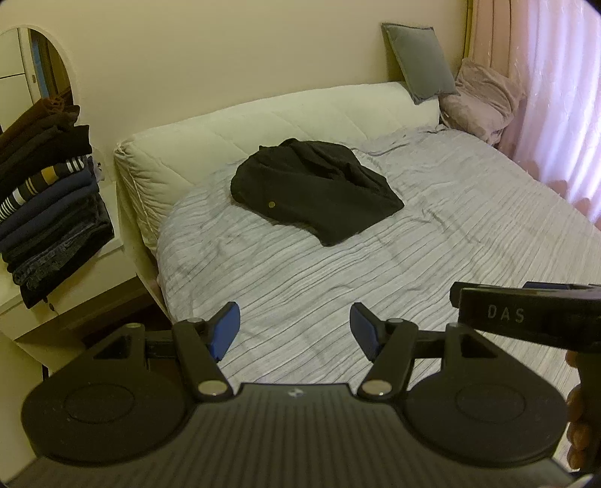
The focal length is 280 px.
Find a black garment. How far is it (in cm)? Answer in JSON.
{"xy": [315, 190], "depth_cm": 69.6}
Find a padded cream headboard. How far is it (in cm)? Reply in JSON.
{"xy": [240, 123], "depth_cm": 86.0}
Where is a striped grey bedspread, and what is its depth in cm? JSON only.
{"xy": [337, 285], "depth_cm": 60.3}
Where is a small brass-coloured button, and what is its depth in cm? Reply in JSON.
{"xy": [272, 204], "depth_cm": 68.1}
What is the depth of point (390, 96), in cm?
110.1
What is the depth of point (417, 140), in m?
1.134
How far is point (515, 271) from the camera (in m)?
0.633
